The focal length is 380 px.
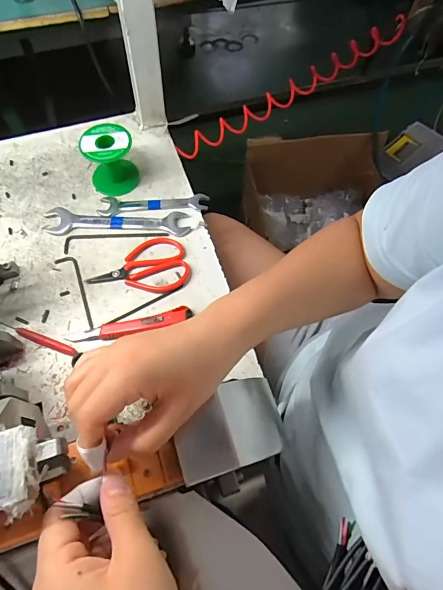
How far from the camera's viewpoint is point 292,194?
49.64 inches

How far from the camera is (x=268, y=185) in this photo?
1174 mm

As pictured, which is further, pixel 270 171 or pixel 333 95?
pixel 333 95

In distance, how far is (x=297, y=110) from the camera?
5.183 feet

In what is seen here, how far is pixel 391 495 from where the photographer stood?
0.23 m

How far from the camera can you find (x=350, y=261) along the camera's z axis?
346 millimetres

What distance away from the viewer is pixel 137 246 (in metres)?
0.51

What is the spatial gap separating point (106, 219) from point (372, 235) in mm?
354

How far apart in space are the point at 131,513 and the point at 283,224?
3.518ft

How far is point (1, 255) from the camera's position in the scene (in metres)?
0.49

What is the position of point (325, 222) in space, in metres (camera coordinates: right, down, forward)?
(0.318, -0.225, 1.171)

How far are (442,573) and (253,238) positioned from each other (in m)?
0.53

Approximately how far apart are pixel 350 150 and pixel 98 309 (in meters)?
0.96

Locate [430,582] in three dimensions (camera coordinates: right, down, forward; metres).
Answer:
(0.101, 0.139, 0.196)

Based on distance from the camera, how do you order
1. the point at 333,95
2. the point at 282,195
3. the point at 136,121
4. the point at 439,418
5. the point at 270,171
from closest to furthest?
the point at 439,418, the point at 136,121, the point at 270,171, the point at 282,195, the point at 333,95

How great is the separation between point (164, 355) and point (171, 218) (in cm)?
33.1

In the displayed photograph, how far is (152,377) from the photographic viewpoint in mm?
232

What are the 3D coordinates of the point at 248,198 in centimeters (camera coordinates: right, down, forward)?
(8.1, -29.9, 115.1)

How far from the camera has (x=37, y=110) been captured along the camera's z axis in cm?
157.0

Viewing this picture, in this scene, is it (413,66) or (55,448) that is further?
(413,66)

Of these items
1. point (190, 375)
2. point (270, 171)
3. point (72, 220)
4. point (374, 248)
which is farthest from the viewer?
point (270, 171)

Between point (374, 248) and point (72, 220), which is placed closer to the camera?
point (374, 248)

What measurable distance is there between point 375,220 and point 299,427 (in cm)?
21.4
